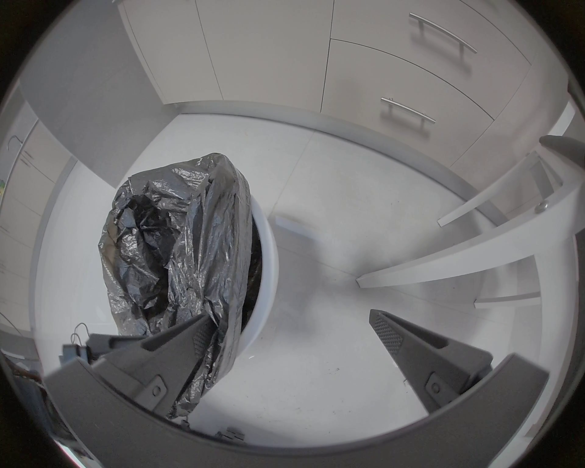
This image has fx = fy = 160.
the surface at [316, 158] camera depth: 49.0cm
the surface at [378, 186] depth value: 45.5cm
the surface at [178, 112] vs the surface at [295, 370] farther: the surface at [178, 112]
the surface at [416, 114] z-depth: 28.4cm
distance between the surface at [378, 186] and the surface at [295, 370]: 56.5cm
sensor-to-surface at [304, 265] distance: 37.9cm
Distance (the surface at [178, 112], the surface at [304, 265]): 103.5cm
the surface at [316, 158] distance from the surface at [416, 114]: 32.8cm
